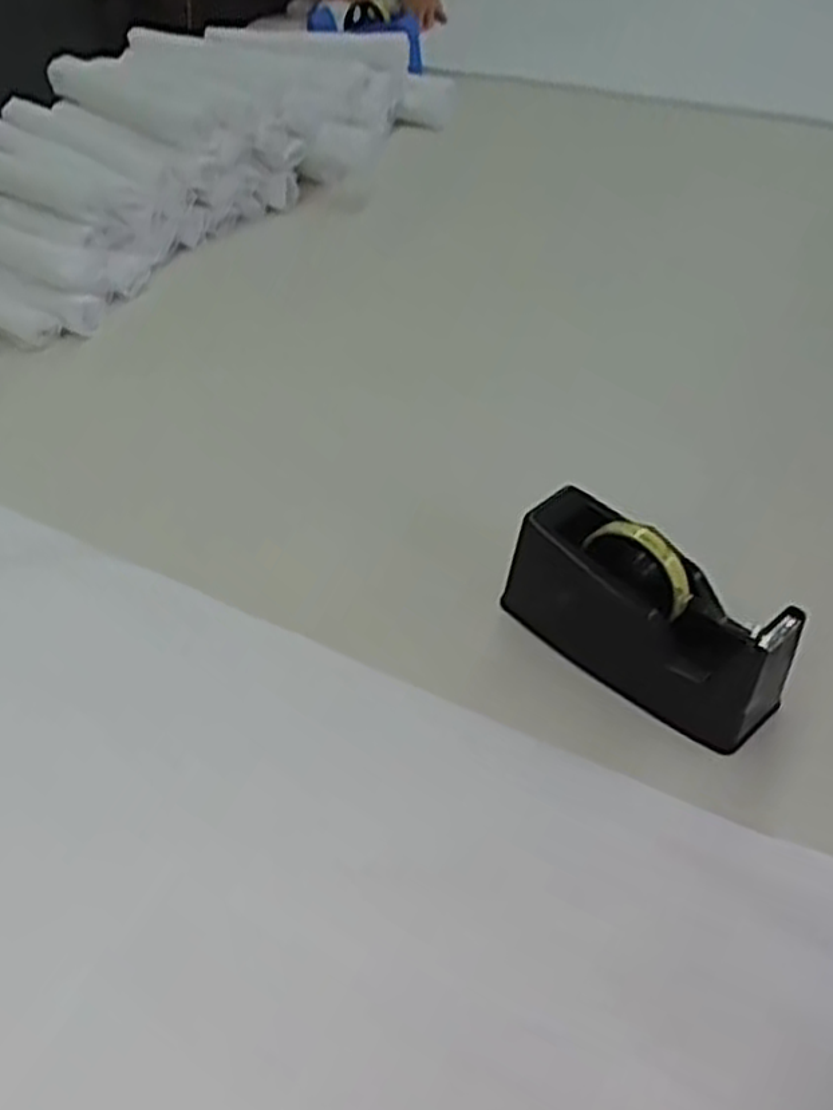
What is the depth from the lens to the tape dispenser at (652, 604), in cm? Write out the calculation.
Edges: (515, 546), (782, 695)
Physical size across the line of sight ≈ 21.3 cm
Size in pixels = sqrt((782 - 515)^2 + (695 - 546)^2) = 306 px
Focal length ≈ 920 px
Distance = focal length * physical size / size in pixels = 920 * 21.3 / 306 = 64.0 cm
